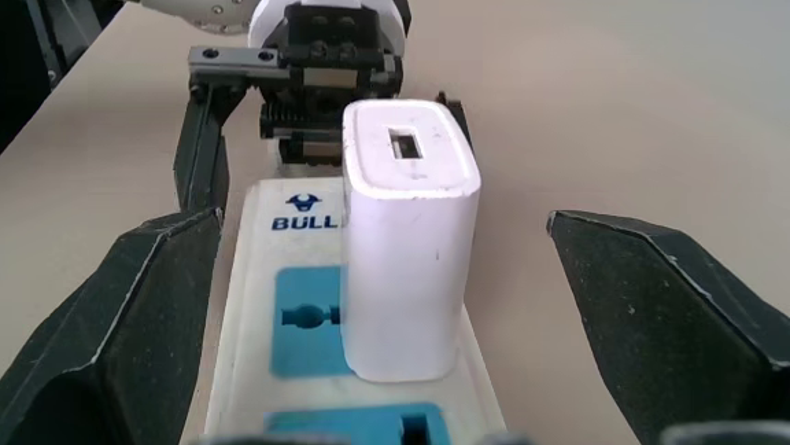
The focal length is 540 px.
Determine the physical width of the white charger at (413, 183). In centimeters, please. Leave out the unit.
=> 2.5
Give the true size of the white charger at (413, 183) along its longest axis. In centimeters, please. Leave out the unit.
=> 6.5
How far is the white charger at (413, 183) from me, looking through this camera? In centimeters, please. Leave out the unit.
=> 10.4
